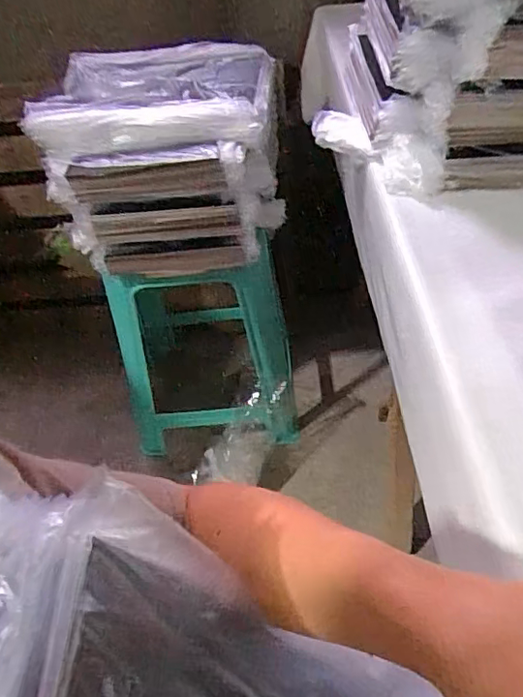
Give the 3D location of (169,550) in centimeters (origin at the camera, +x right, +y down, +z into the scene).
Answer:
(-4.4, 9.6, 25.7)

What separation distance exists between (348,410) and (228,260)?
0.624 meters

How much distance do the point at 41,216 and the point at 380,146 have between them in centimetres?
103.1

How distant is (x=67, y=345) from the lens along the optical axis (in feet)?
5.242

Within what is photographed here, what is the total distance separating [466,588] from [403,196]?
58.0cm

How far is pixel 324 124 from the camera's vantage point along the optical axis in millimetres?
807

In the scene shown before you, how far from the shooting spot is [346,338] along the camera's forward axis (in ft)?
4.644

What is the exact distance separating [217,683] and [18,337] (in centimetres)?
152.5

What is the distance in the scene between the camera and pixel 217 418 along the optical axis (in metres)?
1.295

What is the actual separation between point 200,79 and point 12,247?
2.754 ft

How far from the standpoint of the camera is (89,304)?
1532mm

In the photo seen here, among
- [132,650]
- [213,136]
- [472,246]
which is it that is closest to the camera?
[132,650]

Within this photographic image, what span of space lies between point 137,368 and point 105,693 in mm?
1052

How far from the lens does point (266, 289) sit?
3.470 feet

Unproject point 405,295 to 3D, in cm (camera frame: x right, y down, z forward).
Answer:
(17.4, -6.4, 65.4)

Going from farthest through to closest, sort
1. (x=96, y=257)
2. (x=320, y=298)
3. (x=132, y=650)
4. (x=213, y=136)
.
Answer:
(x=320, y=298), (x=96, y=257), (x=213, y=136), (x=132, y=650)

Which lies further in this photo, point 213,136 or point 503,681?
point 213,136

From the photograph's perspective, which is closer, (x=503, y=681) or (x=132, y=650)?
(x=503, y=681)

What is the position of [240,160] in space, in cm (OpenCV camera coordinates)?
(-3.3, -29.6, 84.8)

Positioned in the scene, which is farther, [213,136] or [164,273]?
[164,273]

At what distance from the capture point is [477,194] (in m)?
0.684

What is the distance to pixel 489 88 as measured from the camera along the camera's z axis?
59.3cm

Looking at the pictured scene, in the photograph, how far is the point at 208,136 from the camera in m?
0.834
